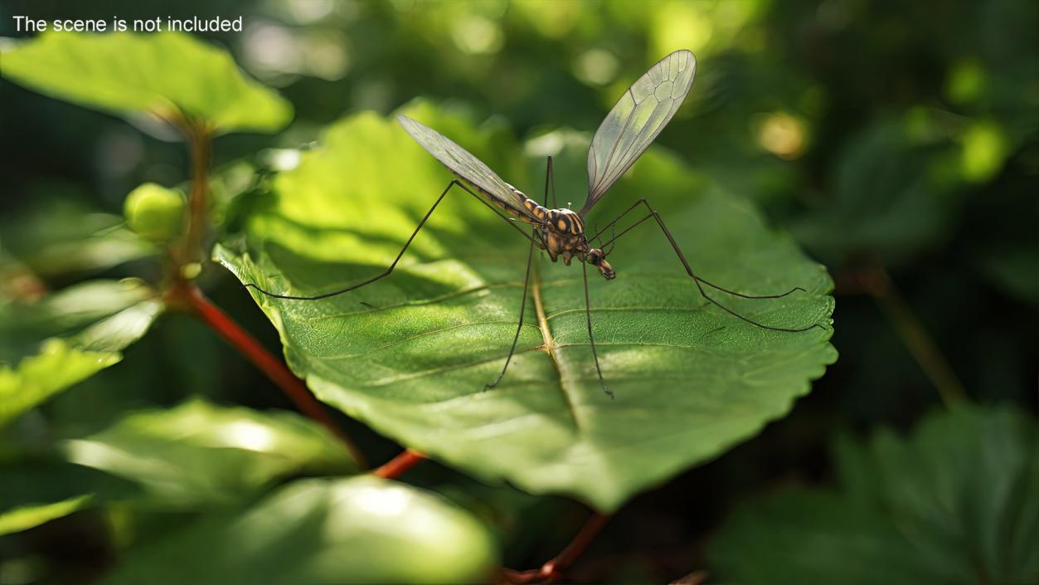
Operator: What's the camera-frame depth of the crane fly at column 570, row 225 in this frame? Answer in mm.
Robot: 111
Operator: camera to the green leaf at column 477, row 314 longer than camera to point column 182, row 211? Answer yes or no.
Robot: No.
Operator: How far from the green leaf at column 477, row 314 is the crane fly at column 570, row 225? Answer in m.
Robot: 0.018
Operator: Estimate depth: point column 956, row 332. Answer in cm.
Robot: 15.0
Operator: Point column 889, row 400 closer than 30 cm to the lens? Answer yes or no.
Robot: Yes.
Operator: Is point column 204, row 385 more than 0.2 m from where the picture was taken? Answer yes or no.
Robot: No.
